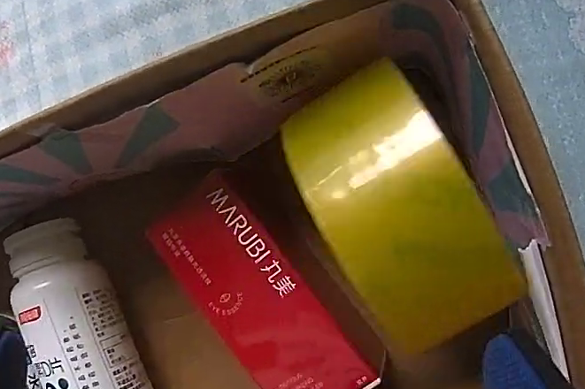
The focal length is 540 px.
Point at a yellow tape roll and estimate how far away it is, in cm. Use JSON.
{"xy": [399, 211], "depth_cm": 14.2}
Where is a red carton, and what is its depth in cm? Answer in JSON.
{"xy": [212, 240], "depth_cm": 20.8}
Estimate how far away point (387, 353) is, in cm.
22.5
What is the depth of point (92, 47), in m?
0.265
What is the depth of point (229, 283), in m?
0.206
